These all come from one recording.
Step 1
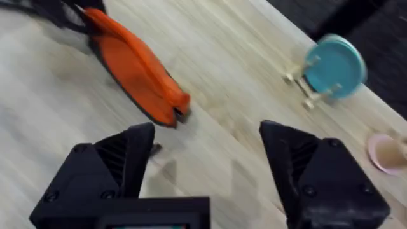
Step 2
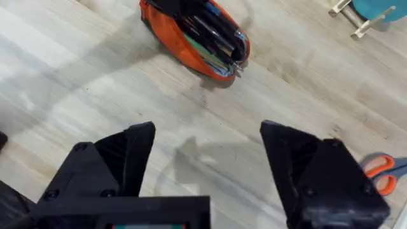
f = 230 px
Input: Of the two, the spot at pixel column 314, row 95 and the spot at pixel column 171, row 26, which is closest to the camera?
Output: The spot at pixel column 171, row 26.
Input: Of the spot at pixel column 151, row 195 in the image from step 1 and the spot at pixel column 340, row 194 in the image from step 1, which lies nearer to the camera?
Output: The spot at pixel column 340, row 194 in the image from step 1.
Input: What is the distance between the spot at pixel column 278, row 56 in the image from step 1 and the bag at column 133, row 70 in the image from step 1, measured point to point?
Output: About 32.1 cm.
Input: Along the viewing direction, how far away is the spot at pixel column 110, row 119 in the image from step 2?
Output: About 44.7 cm.
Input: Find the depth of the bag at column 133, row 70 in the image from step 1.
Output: About 36.9 cm.
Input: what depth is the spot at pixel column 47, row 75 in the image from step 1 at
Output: About 40.8 cm.
